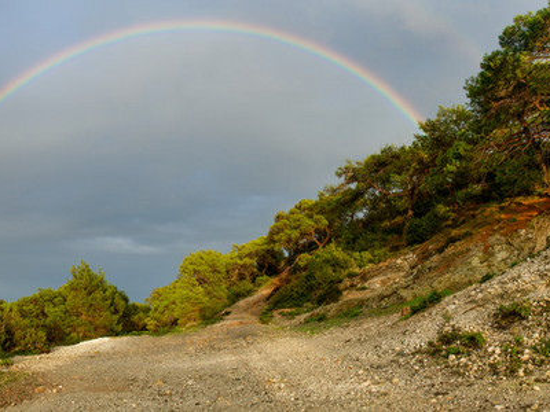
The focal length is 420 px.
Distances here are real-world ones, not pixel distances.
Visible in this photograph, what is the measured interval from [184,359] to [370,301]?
424 inches

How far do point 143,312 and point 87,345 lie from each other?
16531 mm

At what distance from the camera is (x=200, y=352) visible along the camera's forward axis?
17.1m

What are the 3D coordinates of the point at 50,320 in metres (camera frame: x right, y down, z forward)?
(-12.98, 6.62, 23.68)

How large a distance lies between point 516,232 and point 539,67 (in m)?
9.03

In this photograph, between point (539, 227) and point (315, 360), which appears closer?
point (315, 360)

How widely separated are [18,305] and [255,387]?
23252 mm

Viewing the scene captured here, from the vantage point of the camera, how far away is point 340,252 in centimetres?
3273

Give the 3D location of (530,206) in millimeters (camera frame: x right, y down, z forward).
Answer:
(14232, 57, 24208)

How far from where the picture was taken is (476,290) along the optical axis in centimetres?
1446

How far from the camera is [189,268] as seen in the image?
43065 mm

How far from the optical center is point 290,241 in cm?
4607

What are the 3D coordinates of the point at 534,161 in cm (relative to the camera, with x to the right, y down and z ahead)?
(1558, -268, 2610)

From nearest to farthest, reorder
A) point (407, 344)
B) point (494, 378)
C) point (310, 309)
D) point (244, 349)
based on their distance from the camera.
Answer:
point (494, 378) < point (407, 344) < point (244, 349) < point (310, 309)

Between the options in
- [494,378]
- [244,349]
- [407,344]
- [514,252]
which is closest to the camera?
[494,378]

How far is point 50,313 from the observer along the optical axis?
24.9 meters

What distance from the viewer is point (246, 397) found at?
30.2 ft

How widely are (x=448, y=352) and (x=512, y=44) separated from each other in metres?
23.2

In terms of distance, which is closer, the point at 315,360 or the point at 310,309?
the point at 315,360

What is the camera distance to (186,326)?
31581 millimetres

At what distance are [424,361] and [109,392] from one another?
7.96 m

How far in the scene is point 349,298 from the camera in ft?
80.8

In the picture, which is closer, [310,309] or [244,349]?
[244,349]
